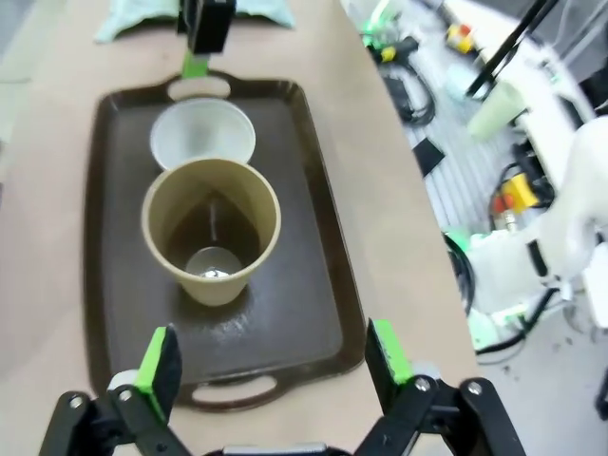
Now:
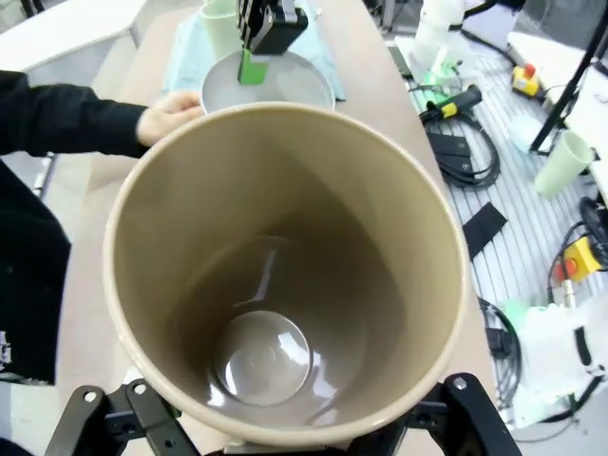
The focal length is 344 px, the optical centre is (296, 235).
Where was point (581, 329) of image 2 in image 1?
[535, 242]
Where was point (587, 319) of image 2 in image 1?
[540, 232]
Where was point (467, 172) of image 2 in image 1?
[406, 110]
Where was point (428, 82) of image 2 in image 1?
[366, 30]
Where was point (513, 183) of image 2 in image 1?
[448, 125]
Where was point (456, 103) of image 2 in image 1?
[394, 50]
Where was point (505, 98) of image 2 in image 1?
[439, 52]
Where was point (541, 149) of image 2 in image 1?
[475, 97]
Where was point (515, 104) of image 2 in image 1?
[448, 58]
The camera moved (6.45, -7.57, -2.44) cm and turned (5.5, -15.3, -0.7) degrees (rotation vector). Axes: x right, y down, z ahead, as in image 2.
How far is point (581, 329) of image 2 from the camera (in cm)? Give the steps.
In image 1: (535, 242)
Lens distortion: too large to triangulate
Estimated depth ≈ 33.8 cm
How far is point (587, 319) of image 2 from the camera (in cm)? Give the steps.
In image 1: (540, 232)
Lens distortion: too large to triangulate
Estimated depth ≈ 33.4 cm
